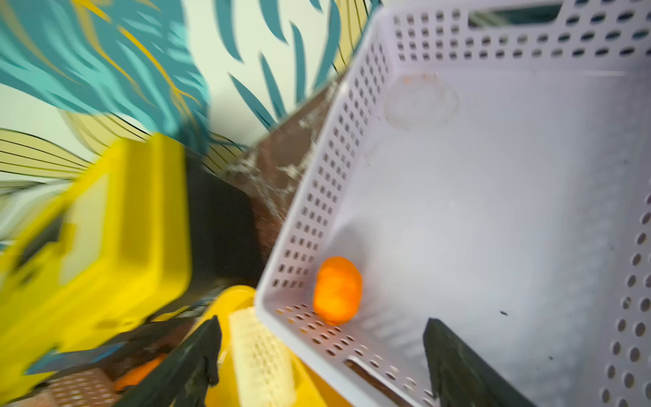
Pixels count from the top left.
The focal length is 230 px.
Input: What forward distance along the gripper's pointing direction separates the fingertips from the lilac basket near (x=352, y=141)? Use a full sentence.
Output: Ignoring sideways offset, the lilac basket near (x=352, y=141) is ahead of the fingertips along the gripper's axis by 22.1 cm.
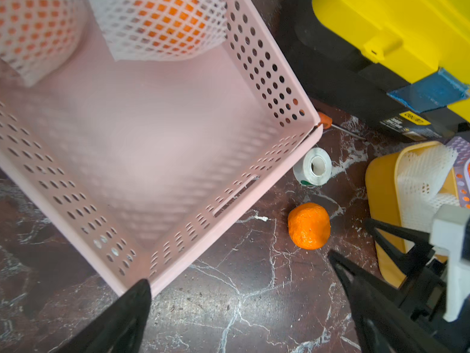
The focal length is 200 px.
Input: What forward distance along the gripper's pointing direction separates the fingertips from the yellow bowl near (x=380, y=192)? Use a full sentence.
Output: Ignoring sideways offset, the yellow bowl near (x=380, y=192) is ahead of the fingertips along the gripper's axis by 22.5 cm.
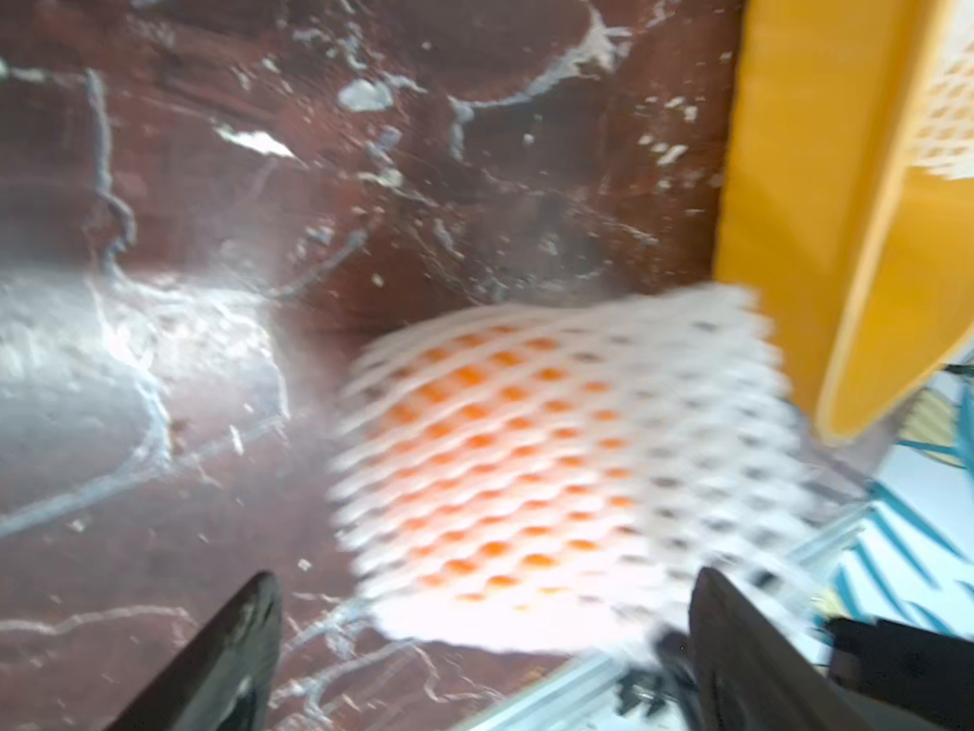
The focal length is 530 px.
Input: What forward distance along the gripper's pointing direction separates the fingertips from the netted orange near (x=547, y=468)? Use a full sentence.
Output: Ignoring sideways offset, the netted orange near (x=547, y=468) is ahead of the fingertips along the gripper's axis by 2.3 cm.
